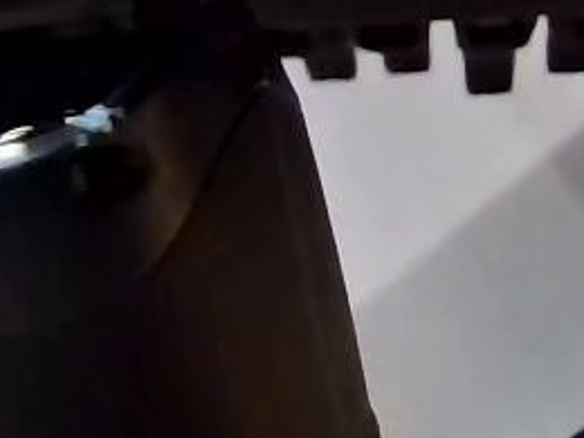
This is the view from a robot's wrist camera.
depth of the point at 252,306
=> About 69mm.
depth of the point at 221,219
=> About 65mm.
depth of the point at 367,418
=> About 88mm.
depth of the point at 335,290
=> About 81mm.
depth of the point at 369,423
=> About 89mm.
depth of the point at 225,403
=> About 69mm.
